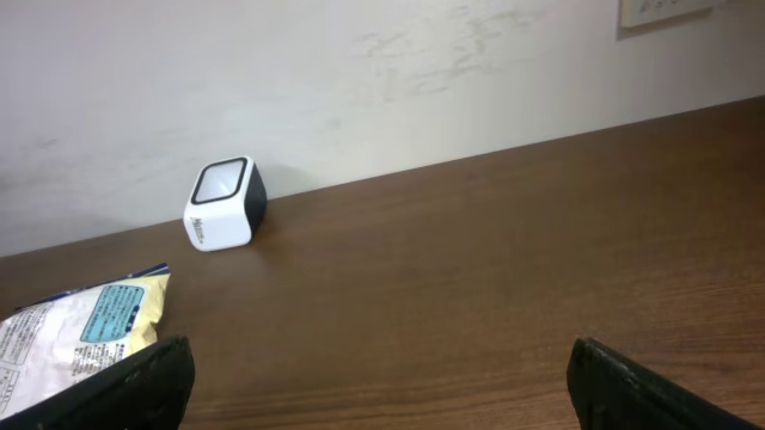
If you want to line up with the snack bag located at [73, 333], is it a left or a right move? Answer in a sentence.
The snack bag located at [73, 333] is positioned to the gripper's left.

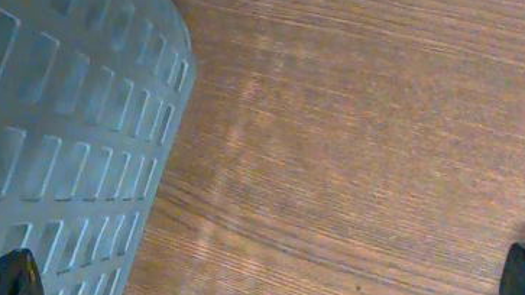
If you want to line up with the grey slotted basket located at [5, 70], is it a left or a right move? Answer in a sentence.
The grey slotted basket located at [5, 70] is positioned to the gripper's left.

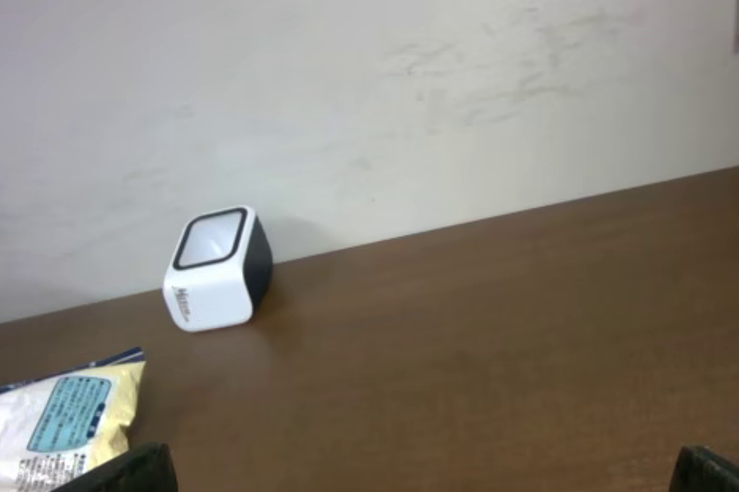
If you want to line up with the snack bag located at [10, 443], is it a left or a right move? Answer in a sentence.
The snack bag located at [10, 443] is positioned to the gripper's left.

